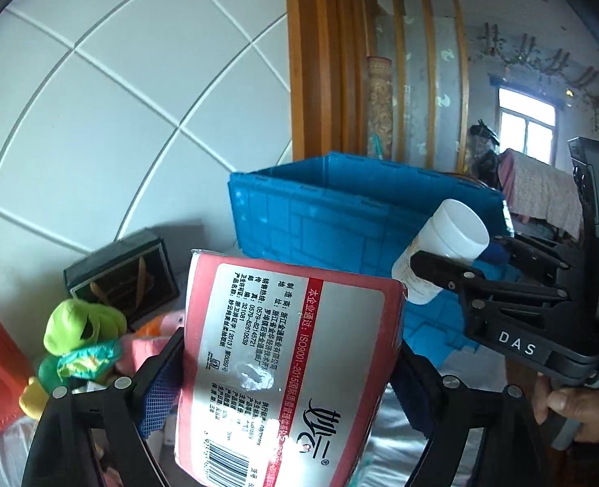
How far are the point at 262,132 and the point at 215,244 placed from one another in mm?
446

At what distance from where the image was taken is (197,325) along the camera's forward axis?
0.09 metres

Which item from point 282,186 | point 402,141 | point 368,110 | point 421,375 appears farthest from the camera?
point 402,141

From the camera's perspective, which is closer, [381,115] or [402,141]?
[381,115]

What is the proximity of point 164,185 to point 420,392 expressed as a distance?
0.75 m

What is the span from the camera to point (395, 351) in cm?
7.8

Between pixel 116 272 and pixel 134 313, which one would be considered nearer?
pixel 116 272

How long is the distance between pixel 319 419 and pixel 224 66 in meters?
0.90

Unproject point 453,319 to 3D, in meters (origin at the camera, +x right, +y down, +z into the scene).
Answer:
(0.227, 0.106, 0.305)

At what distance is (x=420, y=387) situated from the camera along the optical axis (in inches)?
2.62

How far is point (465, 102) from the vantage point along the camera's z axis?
1.10m

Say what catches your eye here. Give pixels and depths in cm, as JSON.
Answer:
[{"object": "pink tissue pack", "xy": [285, 373], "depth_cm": 7.8}, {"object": "blue folding crate", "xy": [354, 210], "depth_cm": 36.6}]

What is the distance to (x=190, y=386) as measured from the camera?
83 millimetres

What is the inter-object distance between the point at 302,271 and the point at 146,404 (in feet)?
0.23

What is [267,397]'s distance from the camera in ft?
0.25

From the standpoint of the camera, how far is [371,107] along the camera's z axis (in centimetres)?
125.0

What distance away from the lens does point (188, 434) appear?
0.08 metres

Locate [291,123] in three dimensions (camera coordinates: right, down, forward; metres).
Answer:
(-0.025, -0.464, 0.891)
